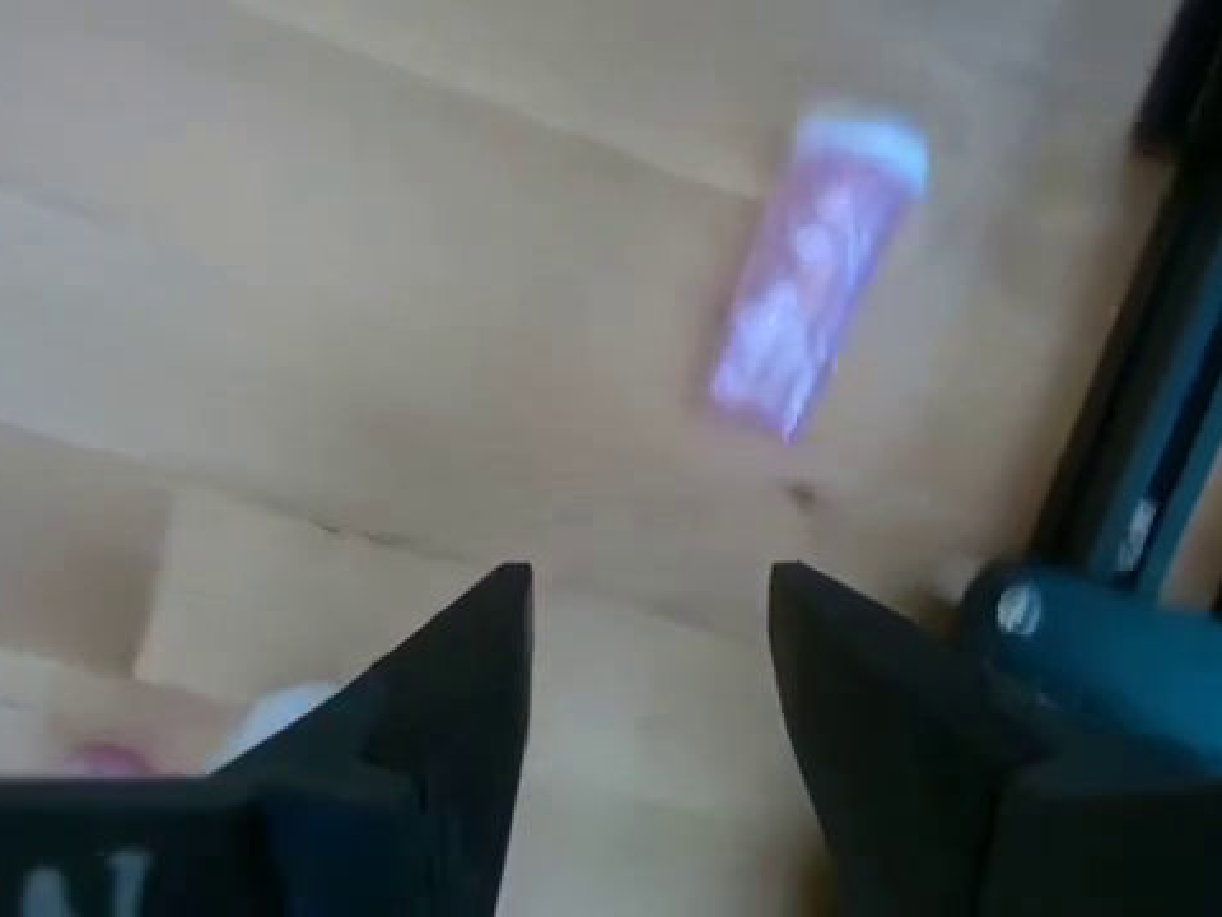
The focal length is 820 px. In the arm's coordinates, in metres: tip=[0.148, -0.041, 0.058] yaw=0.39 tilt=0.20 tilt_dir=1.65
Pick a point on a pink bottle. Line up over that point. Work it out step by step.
Pink bottle: pixel (856, 169)
Where the gripper would land: (621, 481)
Offset right in the image ≈ 0.050 m
Offset up in the image ≈ 0.067 m
Image right, in the arm's axes = (cos(yaw), sin(yaw)) = (cos(0.39), sin(0.39)) = (0.925, 0.380)
Image up, in the arm's axes = (-sin(yaw), cos(yaw)) = (-0.380, 0.925)
Move = offset right × image right + offset up × image up = 0.050 × (0.925, 0.380) + 0.067 × (-0.380, 0.925) = (0.021, 0.081) m
Target = tip + move = (0.148, -0.041) + (0.021, 0.081) = (0.169, 0.040) m
Distance to move = √(0.021² + 0.081²) = 0.084 m
Lined up before moving (within 0.02 m)? 0.084 ≥ 0.02, so no
